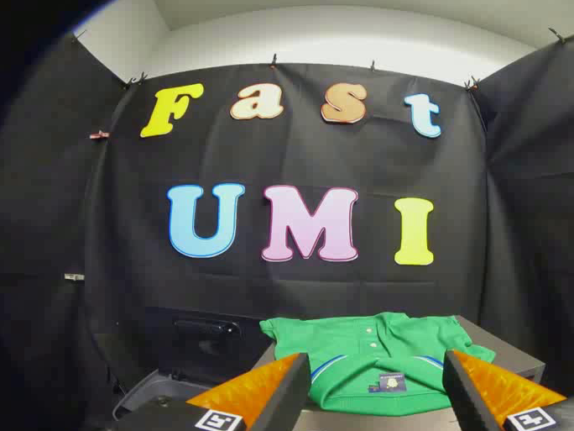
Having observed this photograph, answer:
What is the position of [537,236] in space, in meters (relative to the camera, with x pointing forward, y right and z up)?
(0.633, 0.817, -0.059)

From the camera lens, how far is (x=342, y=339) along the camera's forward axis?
0.38 m

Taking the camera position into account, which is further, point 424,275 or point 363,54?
point 363,54

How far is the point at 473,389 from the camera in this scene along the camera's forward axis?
0.227 feet

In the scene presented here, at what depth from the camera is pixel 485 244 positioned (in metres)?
0.91

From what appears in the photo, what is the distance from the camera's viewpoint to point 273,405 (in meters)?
0.08

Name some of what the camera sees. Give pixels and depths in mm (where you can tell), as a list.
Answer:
- green polo shirt [373, 359]: 290 mm
- dark grey washing machine [159, 388]

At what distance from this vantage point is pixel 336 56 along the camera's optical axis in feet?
4.12

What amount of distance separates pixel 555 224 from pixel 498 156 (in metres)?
0.44

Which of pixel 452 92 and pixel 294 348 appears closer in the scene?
pixel 294 348

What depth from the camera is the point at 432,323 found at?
1.204 ft

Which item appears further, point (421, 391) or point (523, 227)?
point (523, 227)

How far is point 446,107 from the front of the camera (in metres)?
1.10

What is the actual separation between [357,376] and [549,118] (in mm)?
1053

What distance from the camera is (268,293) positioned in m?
0.98

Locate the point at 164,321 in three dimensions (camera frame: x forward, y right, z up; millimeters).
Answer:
(624, -345, -289)

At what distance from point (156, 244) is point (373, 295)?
2.981 ft

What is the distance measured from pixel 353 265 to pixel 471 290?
1.690 ft
